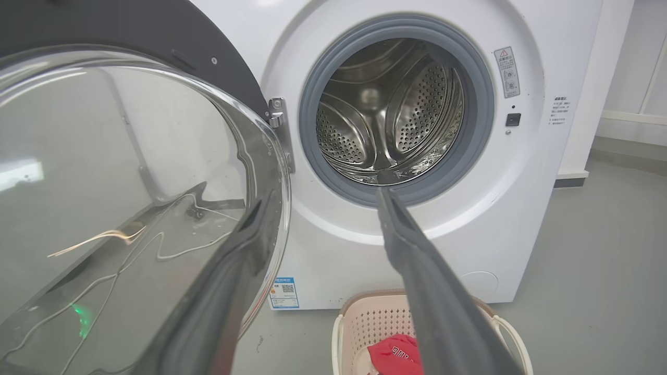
Estimate the distance from the camera to the surface at 564,297. Use millimetres.
Answer: 654
Which is further into the scene, the surface at 325,239 or the surface at 577,198?
Answer: surface at 577,198
Distance of the surface at 612,133 from the lens? Use millimetres.
Answer: 1427
If you stretched a string from the surface at 564,297 straight to the surface at 282,62, how long would it be? Use millimetres.
Answer: 896
Straight-line distance, the surface at 577,198 to the surface at 496,40? Use millimetres.
Answer: 1055
Ranking the surface at 496,40 and the surface at 520,141 by distance from the camera, which comes out farther?
Answer: surface at 520,141
If you measured straight from the surface at 325,239 to the surface at 520,141 with a ruler, what would you get? Use millimetres.
Answer: 420
